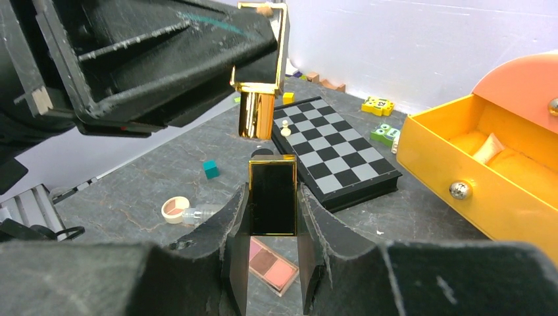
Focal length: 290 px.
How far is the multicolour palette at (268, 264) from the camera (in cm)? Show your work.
Physical span ≈ 4.3 cm
Endpoints: (259, 278), (276, 253)
Span in pixels = √((276 - 259)² + (278 - 253)²) = 30 px
Distance = focal length × physical span / span in pixels = 290 × 4.3 / 30 = 41.6 cm
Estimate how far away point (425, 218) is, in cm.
46.0
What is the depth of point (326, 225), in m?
0.09
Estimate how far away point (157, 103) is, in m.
0.13
